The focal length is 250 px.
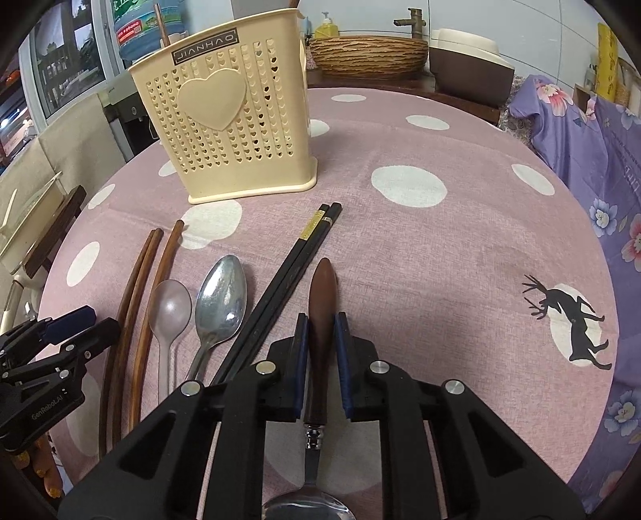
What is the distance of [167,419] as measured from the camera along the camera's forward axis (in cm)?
4.8

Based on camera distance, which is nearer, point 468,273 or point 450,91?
point 468,273

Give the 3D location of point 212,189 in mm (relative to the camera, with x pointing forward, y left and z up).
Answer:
(213, 103, 65)

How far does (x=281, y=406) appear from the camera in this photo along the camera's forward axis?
0.200ft

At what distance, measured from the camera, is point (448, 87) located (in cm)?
43.8

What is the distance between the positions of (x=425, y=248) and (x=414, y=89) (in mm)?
549

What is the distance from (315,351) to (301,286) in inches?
1.80

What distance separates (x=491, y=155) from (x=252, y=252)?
307 mm

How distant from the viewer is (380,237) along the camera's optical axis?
16.8cm

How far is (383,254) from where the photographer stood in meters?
0.158

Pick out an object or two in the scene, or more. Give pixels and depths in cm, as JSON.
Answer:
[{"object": "table", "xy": [421, 260], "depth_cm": 15.2}, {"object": "wooden-handled spoon", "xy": [323, 298], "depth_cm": 13.3}]

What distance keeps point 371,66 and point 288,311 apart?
2.242 ft

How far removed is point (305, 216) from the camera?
18.9 centimetres

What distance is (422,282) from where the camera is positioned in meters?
0.141

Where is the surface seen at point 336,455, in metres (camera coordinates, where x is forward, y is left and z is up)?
(0.086, -0.007, -0.090)

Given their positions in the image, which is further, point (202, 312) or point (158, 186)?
point (158, 186)

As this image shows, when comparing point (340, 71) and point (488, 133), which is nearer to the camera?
point (488, 133)

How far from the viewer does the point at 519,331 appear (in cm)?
11.0
